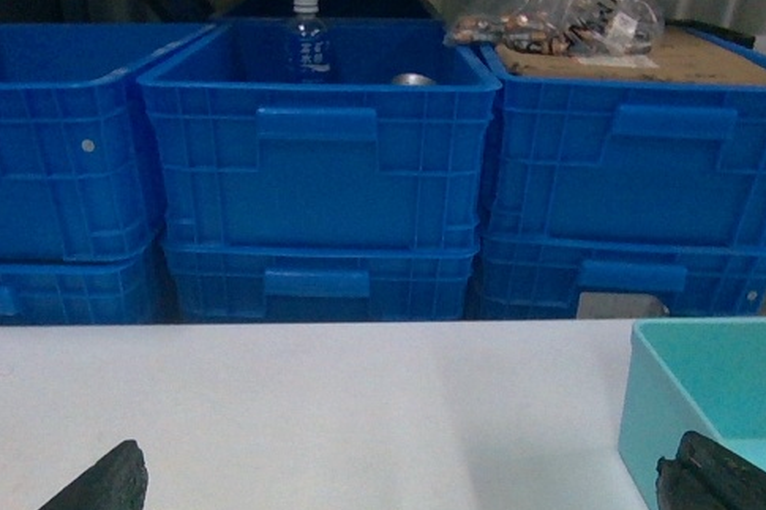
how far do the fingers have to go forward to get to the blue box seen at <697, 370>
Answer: around 27.6 centimetres
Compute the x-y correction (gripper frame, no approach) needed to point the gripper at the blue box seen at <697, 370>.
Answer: right: 22.6 centimetres, then down: 18.8 centimetres
